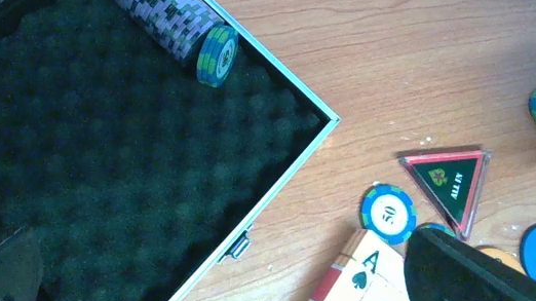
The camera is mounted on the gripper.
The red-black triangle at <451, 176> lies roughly 10.0 in from the fingertips.
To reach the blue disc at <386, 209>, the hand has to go right.
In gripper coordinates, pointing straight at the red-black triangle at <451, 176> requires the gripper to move down.
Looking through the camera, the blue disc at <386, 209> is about 10.9 in away.
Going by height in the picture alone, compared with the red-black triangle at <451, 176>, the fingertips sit lower.
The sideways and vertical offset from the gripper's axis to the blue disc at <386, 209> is 4.5 in to the right and 4.2 in down.
